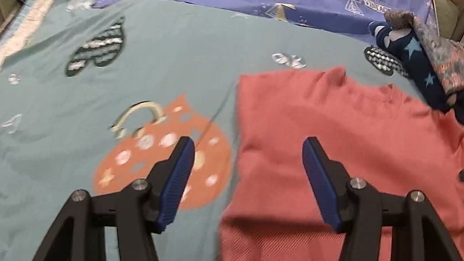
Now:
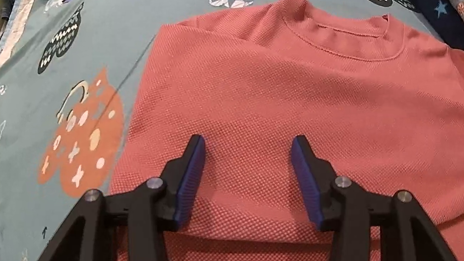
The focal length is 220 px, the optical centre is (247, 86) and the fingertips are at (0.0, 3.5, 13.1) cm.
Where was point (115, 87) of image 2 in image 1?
[208, 118]
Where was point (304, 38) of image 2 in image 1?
[343, 101]
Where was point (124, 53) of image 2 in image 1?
[204, 87]
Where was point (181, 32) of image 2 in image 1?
[266, 85]
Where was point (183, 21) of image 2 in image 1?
[261, 75]
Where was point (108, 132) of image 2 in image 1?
[214, 156]
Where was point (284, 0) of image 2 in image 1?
[332, 70]
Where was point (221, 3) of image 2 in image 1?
[283, 62]
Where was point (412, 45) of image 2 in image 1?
[406, 107]
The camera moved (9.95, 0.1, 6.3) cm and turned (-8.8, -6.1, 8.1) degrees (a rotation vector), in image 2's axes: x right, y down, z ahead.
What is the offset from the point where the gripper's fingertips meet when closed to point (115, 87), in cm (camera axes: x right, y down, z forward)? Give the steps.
In image 1: (208, 118)
Lens distortion: too large to triangulate
Depth by eye: about 16.7 cm
Right of the camera: about -11.5 cm
Down from the camera: about 0.1 cm
From the fingertips = (right, down, depth) - fingertips = (-11.5, 0.1, 16.7) - (0.0, 3.5, 13.1) = (-11.5, -3.4, 3.6) cm
Would closing now pinch that exact spot? no
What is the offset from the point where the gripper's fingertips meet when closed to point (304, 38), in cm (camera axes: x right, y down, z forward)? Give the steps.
In image 1: (343, 101)
Lens distortion: too large to triangulate
Depth by eye: about 18.0 cm
Right of the camera: about 4.9 cm
Down from the camera: about -4.1 cm
From the fingertips = (right, down, depth) - fingertips = (4.9, -4.1, 18.0) - (0.0, 3.5, 13.1) = (4.9, -7.6, 4.9) cm
Would closing now pinch that exact spot? no
